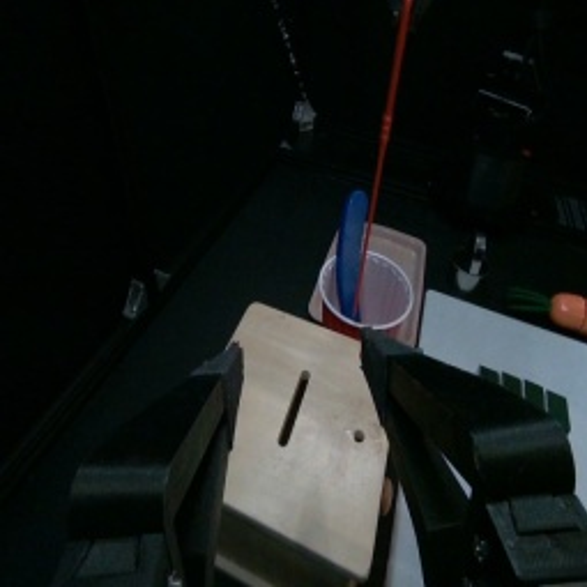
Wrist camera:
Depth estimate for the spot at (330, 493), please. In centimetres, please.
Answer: It's 24.0 cm away.
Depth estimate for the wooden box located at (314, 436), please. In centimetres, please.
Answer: It's 26.5 cm away.
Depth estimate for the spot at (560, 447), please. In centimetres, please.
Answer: It's 7.3 cm away.
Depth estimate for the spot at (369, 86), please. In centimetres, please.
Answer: It's 80.0 cm away.
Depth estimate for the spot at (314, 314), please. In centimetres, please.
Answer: It's 48.3 cm away.
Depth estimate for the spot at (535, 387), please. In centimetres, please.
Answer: It's 38.7 cm away.
